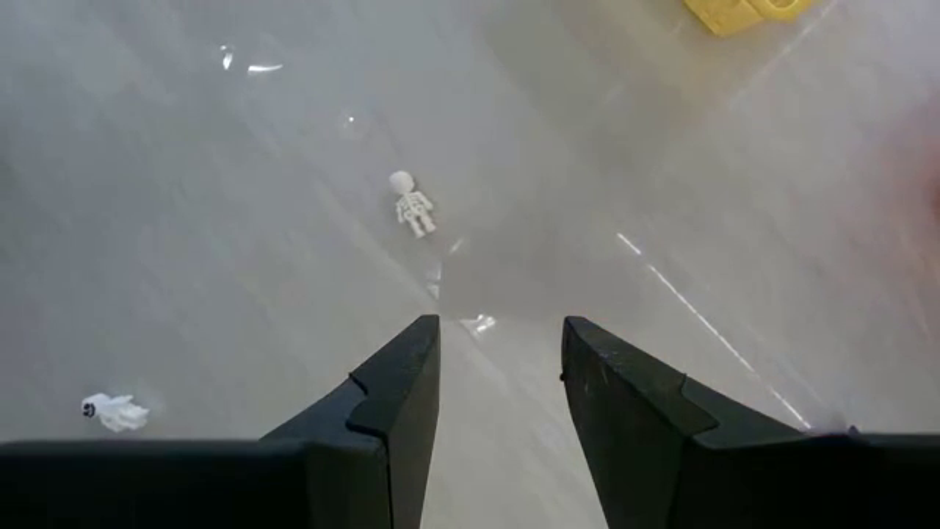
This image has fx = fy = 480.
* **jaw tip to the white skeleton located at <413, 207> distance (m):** 0.142
